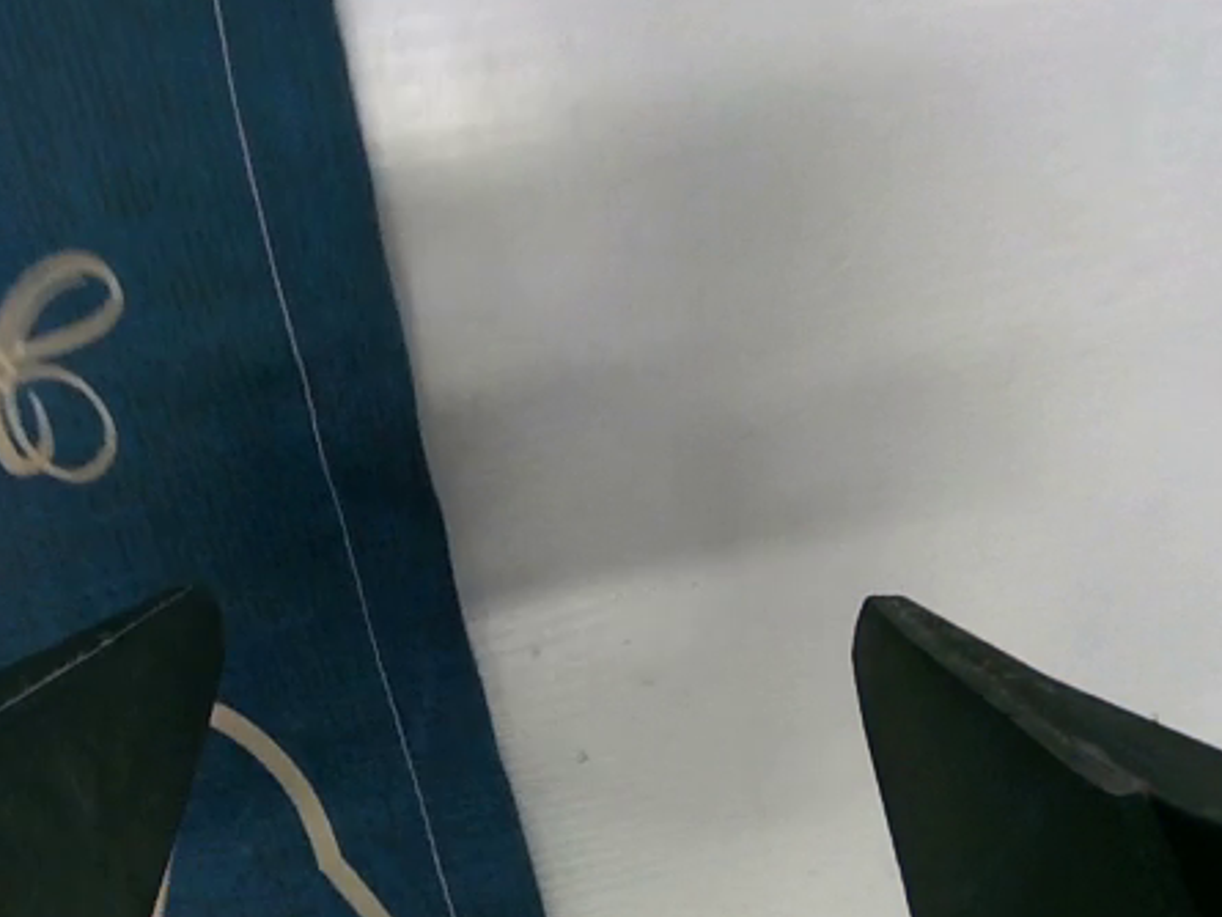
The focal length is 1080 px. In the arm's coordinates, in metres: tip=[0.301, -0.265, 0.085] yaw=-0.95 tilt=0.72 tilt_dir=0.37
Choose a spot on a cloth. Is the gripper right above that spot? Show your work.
Cloth: at (39, 174)
Where the gripper would land: (487, 533)
Gap right in the picture ≈ -0.072 m
Gap up in the picture ≈ 0.063 m
Picture right, in the arm's axes = (cos(yaw), sin(yaw)) = (cos(-0.95), sin(-0.95)) = (0.582, -0.813)
Picture up, in the arm's axes = (-sin(yaw), cos(yaw)) = (0.813, 0.582)
Move = gap right * picture right + gap up * picture up = -0.072 * (0.582, -0.813) + 0.063 * (0.813, 0.582) = (0.009, 0.095) m
Goal = tip + move = (0.301, -0.265) + (0.009, 0.095) = (0.310, -0.170) m
Distance to move = sqrt(0.009^2 + 0.095^2) = 0.095 m
Lined up (within 0.02 m)? 0.095 >= 0.02, so no
